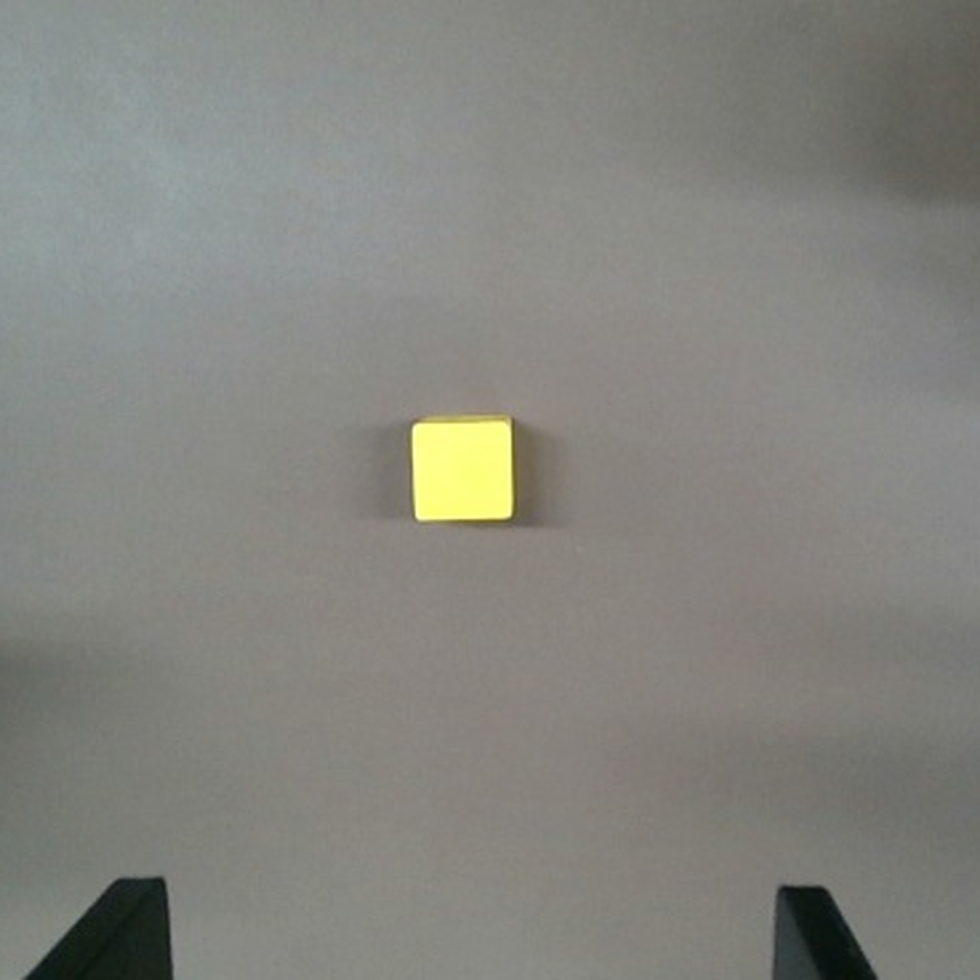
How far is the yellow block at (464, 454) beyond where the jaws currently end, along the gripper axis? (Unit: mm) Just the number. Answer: 362
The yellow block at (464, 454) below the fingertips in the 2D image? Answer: no
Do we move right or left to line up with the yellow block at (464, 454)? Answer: left
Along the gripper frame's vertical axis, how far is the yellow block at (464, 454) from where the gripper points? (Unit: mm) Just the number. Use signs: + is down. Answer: -60
